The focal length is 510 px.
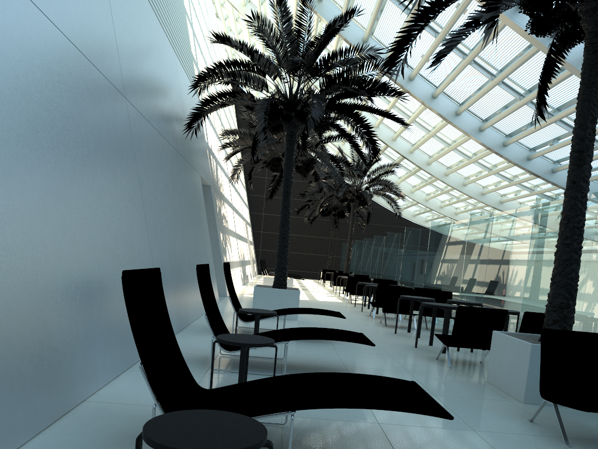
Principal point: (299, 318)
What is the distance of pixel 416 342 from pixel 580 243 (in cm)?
339

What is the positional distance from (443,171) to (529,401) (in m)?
19.6

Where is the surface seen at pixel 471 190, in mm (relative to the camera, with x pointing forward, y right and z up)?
(23188, 7859, 5845)

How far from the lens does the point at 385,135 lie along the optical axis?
74.7ft

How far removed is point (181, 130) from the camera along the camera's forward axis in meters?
10.9

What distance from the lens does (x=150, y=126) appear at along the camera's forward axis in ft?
26.1

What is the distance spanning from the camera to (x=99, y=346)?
15.3ft

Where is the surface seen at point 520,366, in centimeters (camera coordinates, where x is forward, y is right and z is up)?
(556, 242, -52)

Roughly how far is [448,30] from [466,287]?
22.9 feet

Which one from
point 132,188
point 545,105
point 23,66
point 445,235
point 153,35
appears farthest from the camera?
point 445,235

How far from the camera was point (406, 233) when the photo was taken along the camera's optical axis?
54.0ft

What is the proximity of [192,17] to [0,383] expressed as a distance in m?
16.4

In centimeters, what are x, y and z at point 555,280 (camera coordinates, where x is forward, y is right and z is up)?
(585, 294, 45)

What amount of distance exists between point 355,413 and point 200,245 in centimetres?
775

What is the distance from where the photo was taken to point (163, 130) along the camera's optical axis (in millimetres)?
8934

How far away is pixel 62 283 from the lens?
405 centimetres

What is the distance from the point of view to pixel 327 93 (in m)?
10.6

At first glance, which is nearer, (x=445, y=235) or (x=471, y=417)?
(x=471, y=417)

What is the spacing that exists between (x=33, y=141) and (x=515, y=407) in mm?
5015

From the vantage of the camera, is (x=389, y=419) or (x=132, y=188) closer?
(x=389, y=419)

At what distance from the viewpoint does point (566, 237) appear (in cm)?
576

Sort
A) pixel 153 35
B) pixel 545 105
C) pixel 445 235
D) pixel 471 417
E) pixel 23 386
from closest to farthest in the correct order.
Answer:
1. pixel 23 386
2. pixel 471 417
3. pixel 545 105
4. pixel 153 35
5. pixel 445 235

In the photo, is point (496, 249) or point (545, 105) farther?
point (496, 249)
